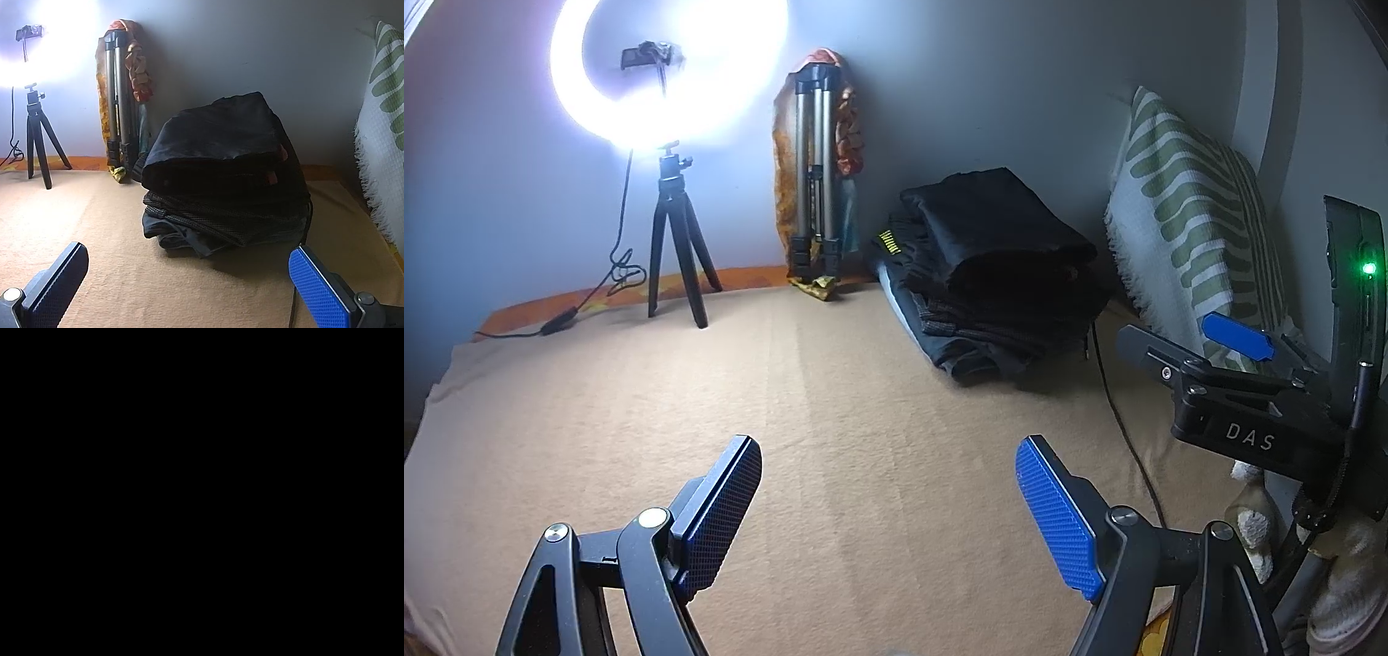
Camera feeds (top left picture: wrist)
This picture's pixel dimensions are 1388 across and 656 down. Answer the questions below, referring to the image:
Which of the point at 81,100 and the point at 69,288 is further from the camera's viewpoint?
the point at 81,100

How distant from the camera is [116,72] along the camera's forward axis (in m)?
0.469

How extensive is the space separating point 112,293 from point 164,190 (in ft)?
0.535

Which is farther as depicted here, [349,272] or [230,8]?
[230,8]

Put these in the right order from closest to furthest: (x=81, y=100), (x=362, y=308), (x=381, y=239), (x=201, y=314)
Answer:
(x=362, y=308), (x=201, y=314), (x=381, y=239), (x=81, y=100)

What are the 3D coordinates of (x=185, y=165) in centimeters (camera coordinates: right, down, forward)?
(-2.0, 0.2, 30.5)

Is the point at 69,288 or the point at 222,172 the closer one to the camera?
the point at 69,288

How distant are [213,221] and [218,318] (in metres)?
0.135

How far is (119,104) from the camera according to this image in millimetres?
489

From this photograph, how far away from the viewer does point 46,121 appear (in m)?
0.499

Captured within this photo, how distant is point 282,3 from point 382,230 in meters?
0.569

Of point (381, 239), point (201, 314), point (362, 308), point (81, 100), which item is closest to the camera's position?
point (362, 308)

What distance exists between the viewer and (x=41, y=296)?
0.061m

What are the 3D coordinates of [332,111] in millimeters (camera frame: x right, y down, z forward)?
(355, -144, 583)

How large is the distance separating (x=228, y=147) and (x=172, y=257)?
0.187m

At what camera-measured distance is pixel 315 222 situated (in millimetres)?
442

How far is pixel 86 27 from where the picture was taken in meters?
0.456

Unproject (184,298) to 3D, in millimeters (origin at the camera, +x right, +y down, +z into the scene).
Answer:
(-21, 181, 291)

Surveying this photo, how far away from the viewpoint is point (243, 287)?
0.311 meters

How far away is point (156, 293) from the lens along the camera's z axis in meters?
0.293

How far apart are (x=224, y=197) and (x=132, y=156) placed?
11.11 inches

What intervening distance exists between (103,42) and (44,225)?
0.400 meters

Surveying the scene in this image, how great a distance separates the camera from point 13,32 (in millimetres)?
402
